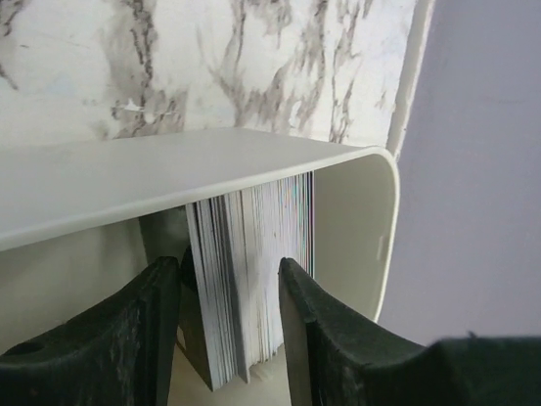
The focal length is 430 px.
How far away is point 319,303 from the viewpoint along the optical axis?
0.10m

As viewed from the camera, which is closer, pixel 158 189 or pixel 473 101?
pixel 158 189

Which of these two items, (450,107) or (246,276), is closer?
(246,276)

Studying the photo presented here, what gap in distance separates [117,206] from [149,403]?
0.05 m

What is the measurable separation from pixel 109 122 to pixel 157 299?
8.3 cm

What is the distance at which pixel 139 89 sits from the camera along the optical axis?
0.17 metres

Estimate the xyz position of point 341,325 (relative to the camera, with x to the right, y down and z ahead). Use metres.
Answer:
(0.014, 0.025, 0.086)

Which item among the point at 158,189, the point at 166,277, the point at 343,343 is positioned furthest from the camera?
the point at 166,277

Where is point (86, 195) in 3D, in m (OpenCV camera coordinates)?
(-0.041, -0.002, 0.092)

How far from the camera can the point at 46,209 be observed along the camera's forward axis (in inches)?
3.26

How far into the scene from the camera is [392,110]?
0.35 m

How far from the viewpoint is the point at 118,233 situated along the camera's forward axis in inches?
6.64

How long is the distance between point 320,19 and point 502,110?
0.18 meters

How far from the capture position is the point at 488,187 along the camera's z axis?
34.4 cm

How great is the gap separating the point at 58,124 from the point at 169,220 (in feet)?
0.17

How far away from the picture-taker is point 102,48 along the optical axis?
0.15m

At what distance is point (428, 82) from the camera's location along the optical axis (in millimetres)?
374

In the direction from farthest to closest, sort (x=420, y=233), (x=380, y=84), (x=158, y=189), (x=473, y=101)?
(x=420, y=233), (x=473, y=101), (x=380, y=84), (x=158, y=189)

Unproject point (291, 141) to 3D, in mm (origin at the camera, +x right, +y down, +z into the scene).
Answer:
(8, -24, 168)

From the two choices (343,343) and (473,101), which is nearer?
(343,343)

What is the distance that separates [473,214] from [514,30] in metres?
0.14

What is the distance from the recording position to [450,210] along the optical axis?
1.194 ft

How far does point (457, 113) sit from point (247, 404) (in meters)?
0.30
